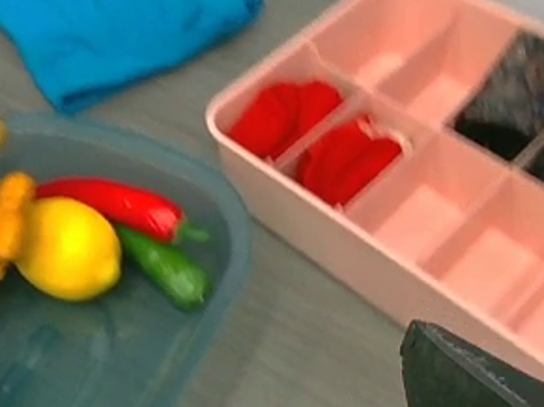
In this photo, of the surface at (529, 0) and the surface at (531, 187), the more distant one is the surface at (529, 0).
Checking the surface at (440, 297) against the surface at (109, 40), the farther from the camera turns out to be the surface at (109, 40).
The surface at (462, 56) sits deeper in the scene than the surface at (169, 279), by thirteen centimetres.
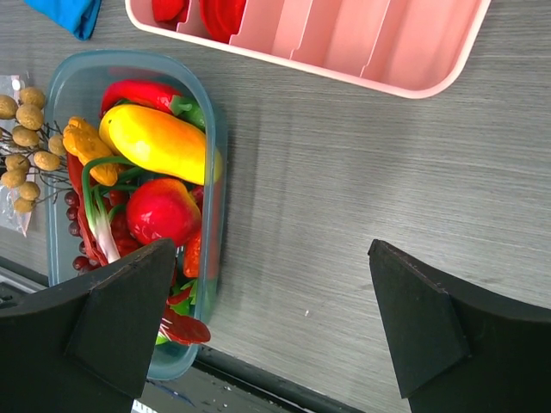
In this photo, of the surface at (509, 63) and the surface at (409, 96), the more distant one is the surface at (509, 63).
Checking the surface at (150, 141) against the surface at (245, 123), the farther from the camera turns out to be the surface at (245, 123).
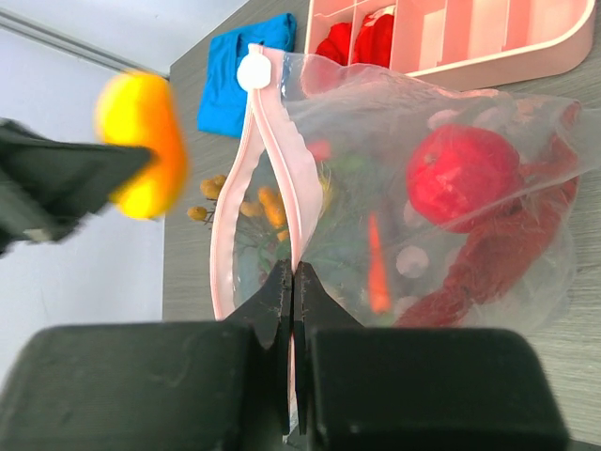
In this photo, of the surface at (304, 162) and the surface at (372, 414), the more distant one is the surface at (304, 162).
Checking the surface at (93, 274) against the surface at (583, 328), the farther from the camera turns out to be the surface at (93, 274).
